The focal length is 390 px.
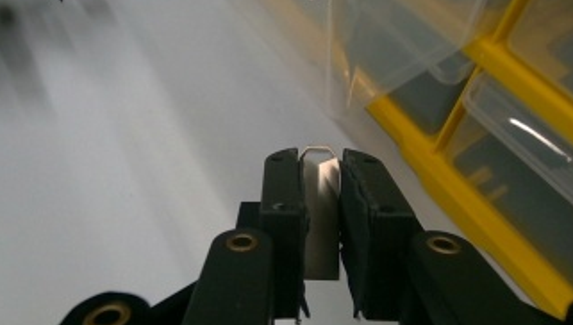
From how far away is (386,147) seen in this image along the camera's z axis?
28.8 cm

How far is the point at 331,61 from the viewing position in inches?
11.69

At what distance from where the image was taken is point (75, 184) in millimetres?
283

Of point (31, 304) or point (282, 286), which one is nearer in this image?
point (282, 286)

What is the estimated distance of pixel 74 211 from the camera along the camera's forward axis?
27.2 cm

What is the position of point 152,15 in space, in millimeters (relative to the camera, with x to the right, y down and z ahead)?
(-130, -143, 369)

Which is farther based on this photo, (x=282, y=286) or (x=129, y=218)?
(x=129, y=218)

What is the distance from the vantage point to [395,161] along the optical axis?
0.282 m

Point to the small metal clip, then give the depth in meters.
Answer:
[318, 206], 0.092 meters

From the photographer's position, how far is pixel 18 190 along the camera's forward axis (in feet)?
0.926

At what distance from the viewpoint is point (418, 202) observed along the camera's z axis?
26.6cm

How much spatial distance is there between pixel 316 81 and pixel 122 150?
164 mm

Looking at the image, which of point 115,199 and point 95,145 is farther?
point 95,145

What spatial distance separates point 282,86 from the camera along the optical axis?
0.319 metres

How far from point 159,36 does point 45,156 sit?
144 mm

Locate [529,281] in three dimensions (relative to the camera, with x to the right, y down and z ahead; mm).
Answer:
(135, 66, 218)

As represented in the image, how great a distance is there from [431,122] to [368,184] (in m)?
0.188

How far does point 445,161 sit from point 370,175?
18.5 centimetres
